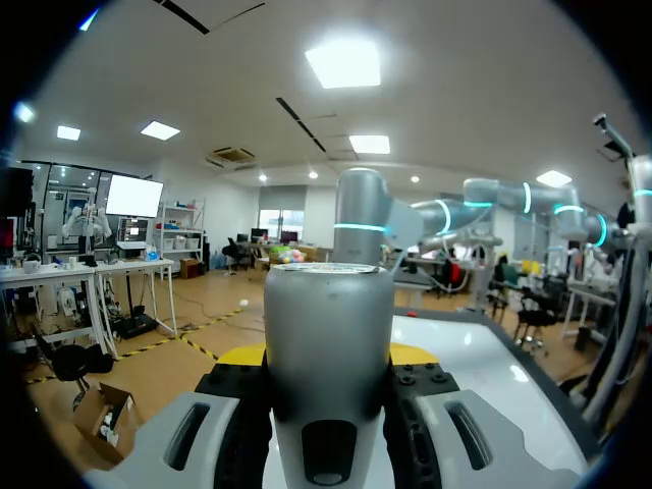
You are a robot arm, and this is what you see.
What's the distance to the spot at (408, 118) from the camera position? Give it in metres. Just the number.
2.25
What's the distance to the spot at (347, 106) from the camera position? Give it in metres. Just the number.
2.15
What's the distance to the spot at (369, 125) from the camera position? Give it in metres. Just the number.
2.59
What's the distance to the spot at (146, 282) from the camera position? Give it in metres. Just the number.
3.05
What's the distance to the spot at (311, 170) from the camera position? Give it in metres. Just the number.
4.58
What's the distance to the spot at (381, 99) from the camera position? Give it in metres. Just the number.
1.92
